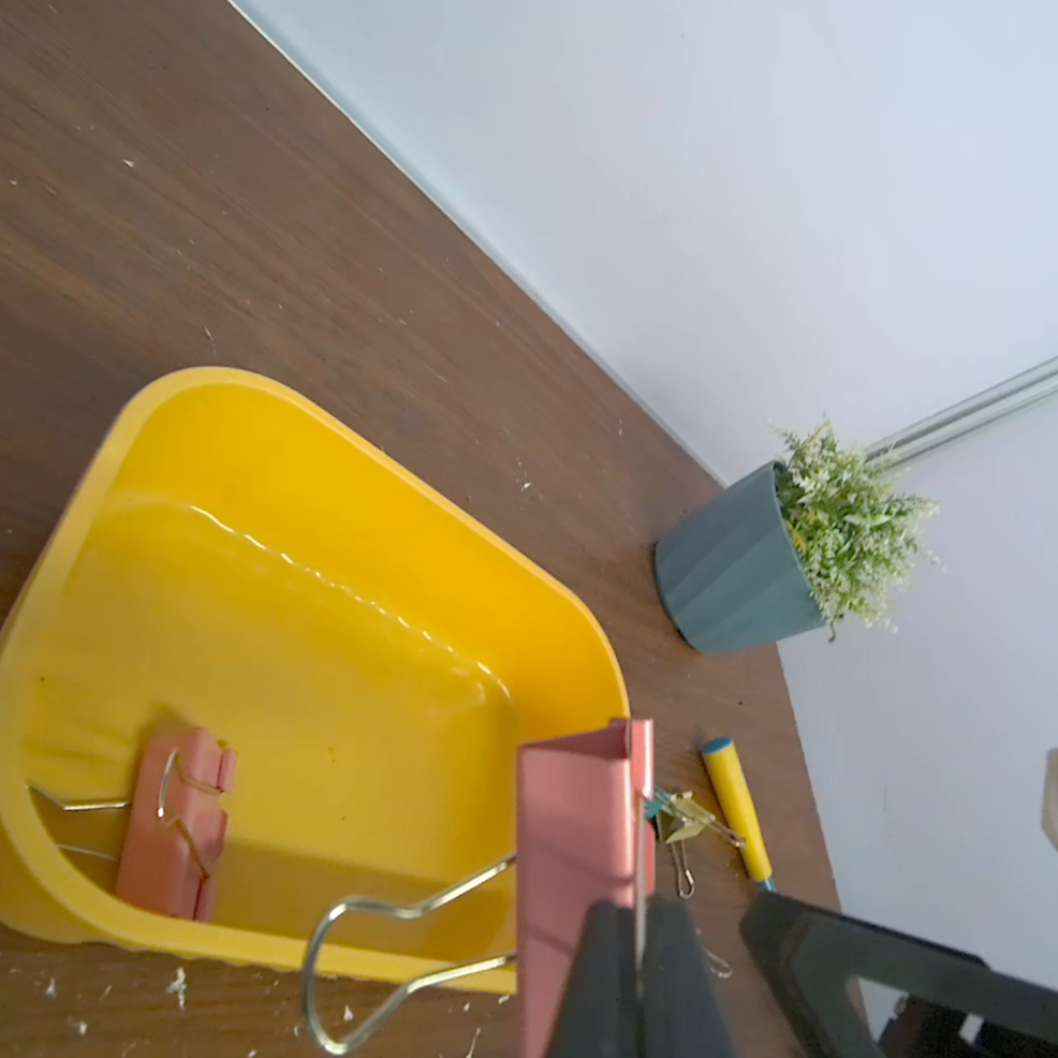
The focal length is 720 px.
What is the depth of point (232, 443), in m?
0.26
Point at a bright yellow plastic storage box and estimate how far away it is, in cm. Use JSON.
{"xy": [268, 596], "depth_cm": 28.9}
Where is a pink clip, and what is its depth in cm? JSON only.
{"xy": [175, 837], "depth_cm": 21.7}
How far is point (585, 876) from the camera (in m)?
0.11
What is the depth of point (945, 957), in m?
0.18
